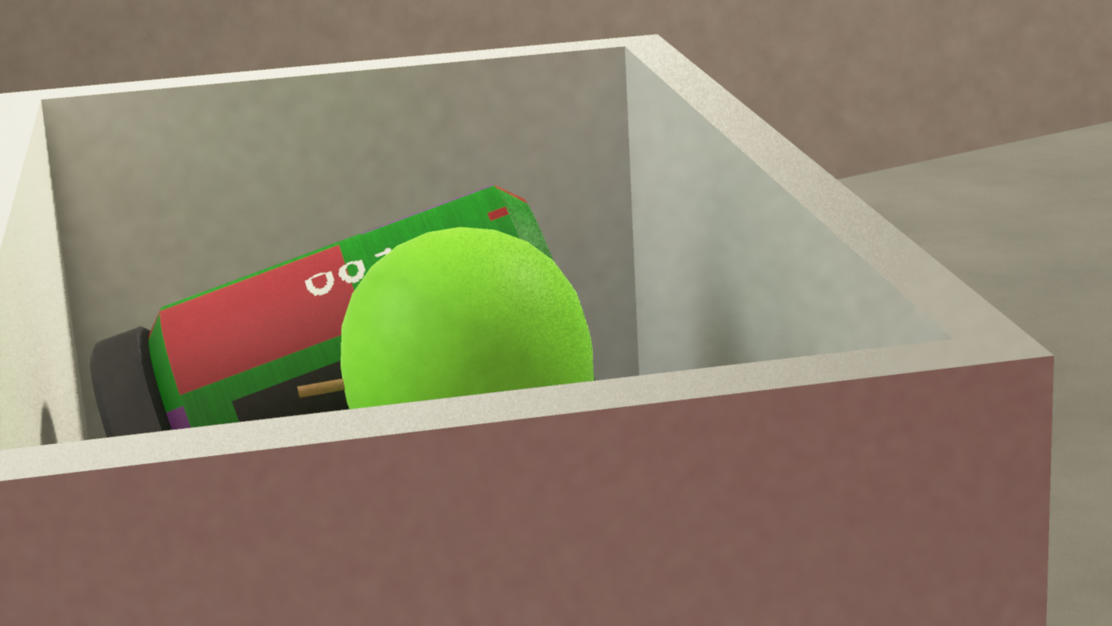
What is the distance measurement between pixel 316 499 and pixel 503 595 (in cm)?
3.7

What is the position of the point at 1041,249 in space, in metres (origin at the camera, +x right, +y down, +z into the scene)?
(0.190, -0.025, 0.788)

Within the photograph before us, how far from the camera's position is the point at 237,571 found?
13.04 inches

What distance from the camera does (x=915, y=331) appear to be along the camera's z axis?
0.376 meters

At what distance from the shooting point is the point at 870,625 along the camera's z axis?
356 mm

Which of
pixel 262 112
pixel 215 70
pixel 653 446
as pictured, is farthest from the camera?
pixel 215 70

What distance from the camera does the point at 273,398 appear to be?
47.5cm

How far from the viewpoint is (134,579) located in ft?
1.078

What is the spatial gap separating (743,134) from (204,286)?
0.192m

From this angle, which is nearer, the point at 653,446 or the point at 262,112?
the point at 653,446

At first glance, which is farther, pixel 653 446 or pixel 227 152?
pixel 227 152

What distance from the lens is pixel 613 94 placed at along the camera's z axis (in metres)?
0.616

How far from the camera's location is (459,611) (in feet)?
1.119

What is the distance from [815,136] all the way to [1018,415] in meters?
3.447

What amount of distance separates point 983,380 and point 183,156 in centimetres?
31.8

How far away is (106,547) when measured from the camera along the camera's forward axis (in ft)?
1.069

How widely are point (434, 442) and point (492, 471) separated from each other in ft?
0.037

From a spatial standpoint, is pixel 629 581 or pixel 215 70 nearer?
pixel 629 581

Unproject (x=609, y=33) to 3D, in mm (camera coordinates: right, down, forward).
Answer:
(99, -516, 3723)

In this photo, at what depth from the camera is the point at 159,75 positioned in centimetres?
382.3

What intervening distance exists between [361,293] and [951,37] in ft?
11.029

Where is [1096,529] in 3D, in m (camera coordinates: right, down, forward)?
(0.148, 0.059, 0.553)

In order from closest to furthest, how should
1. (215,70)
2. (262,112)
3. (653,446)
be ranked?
1. (653,446)
2. (262,112)
3. (215,70)
